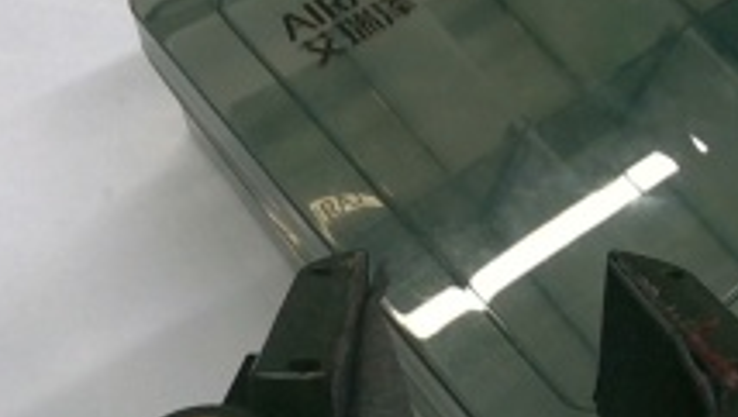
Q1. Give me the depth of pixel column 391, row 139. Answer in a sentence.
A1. The z-distance from the camera to pixel column 391, row 139 is 15.2 cm.

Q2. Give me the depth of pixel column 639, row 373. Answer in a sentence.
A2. The z-distance from the camera to pixel column 639, row 373 is 8.9 cm.

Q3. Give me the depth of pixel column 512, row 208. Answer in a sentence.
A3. The z-distance from the camera to pixel column 512, row 208 is 15.1 cm.

